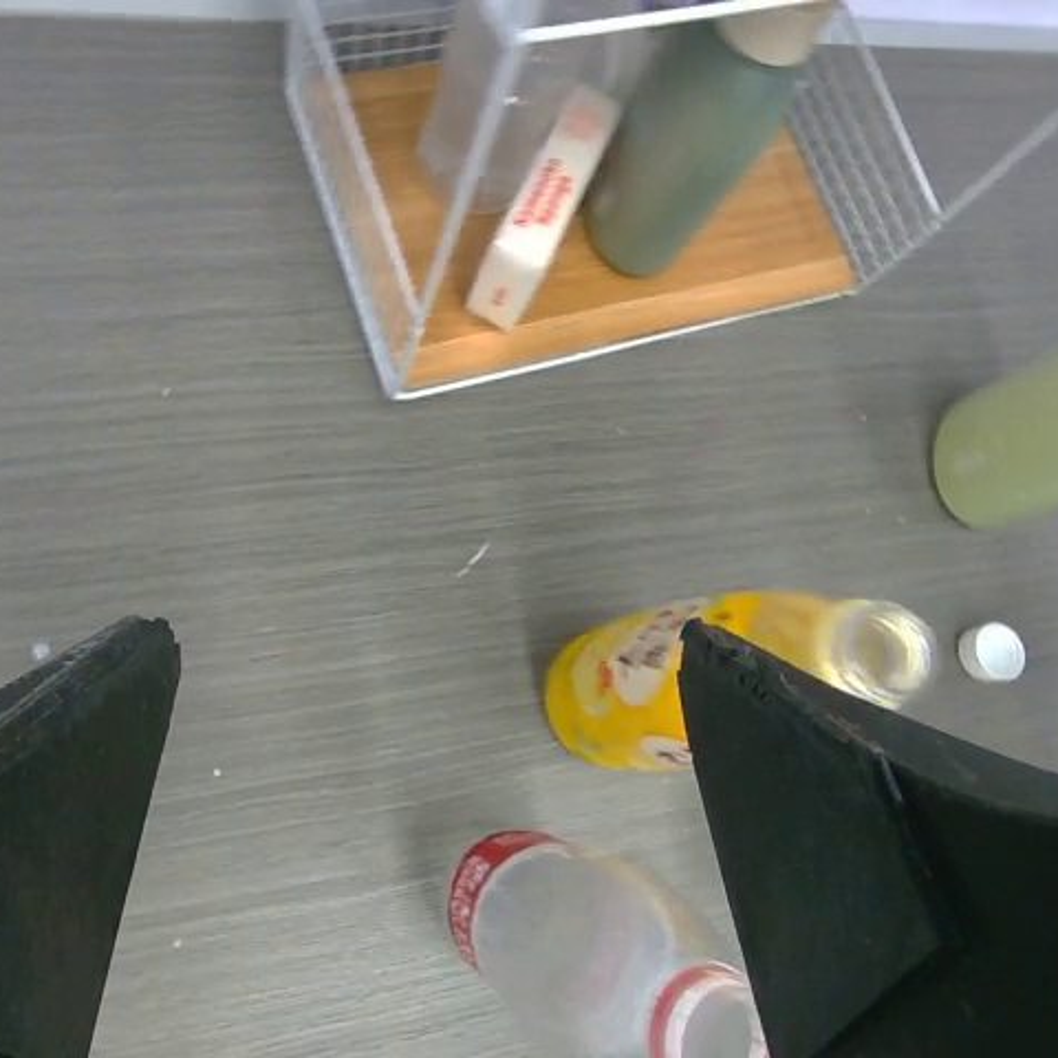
The white cap at 988,649 is approximately 0.034 metres in width.
The Euclidean distance from the yellow juice bottle at 611,684 to the white cap at 988,649 measures 0.262 metres.
